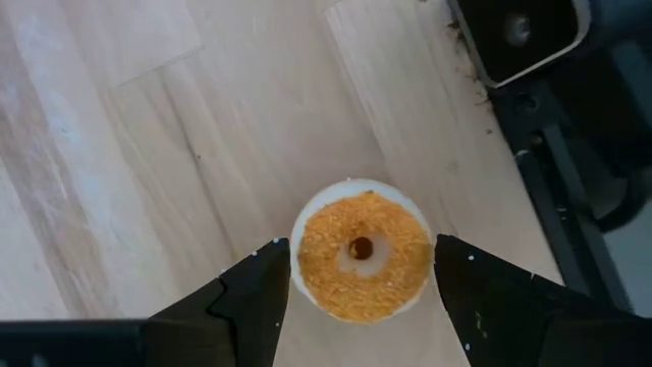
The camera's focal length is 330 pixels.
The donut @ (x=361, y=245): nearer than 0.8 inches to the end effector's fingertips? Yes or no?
Yes.
